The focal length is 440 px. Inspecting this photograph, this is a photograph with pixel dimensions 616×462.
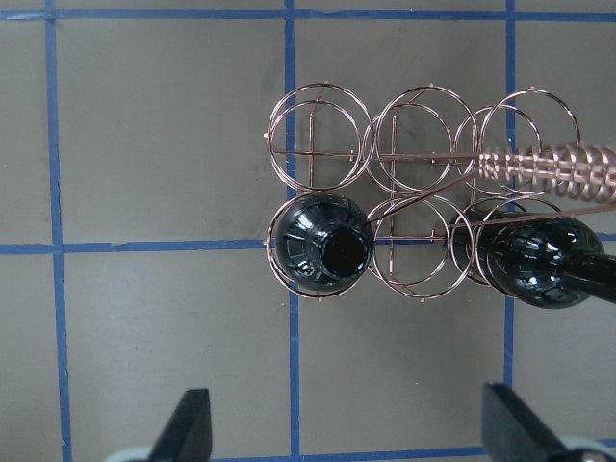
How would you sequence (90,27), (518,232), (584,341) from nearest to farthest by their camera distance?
1. (518,232)
2. (90,27)
3. (584,341)

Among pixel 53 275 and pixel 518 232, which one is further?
pixel 53 275

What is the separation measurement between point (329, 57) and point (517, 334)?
1.188 feet

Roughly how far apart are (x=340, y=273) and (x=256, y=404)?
318 millimetres

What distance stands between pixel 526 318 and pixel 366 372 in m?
0.186

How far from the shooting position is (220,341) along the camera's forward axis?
473 millimetres

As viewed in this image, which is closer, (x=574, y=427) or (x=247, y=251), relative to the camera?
(x=247, y=251)

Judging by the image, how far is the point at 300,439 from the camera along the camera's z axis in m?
0.484

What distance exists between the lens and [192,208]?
46.4cm

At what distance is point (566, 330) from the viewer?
0.493m

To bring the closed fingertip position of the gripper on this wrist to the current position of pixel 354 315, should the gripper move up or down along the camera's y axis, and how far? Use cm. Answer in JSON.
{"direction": "down", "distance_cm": 3.4}

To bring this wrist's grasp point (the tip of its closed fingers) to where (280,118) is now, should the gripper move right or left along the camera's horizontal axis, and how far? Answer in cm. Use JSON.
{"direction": "left", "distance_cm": 4.4}

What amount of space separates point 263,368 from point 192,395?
35.4cm

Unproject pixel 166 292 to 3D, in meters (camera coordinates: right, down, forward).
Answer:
(-0.154, 0.067, 0.467)

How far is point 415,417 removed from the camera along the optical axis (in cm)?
48.9

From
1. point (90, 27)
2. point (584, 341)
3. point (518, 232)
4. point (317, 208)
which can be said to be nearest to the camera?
point (317, 208)

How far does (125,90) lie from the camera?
45.3 centimetres

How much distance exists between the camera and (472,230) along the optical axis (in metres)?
0.365

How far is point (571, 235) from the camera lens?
1.008 ft

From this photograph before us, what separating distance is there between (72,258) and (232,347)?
190mm

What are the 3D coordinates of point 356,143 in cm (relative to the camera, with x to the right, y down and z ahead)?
(4.5, -8.9, 47.0)

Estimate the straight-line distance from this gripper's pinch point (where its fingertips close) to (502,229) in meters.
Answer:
0.245

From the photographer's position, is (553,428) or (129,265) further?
(553,428)

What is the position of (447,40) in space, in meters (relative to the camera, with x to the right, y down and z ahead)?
(0.140, -0.197, 0.468)

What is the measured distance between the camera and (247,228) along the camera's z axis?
18.43 inches

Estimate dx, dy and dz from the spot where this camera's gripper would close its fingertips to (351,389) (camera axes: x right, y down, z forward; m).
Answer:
(0.030, 0.115, 0.324)

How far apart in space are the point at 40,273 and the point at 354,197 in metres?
0.336
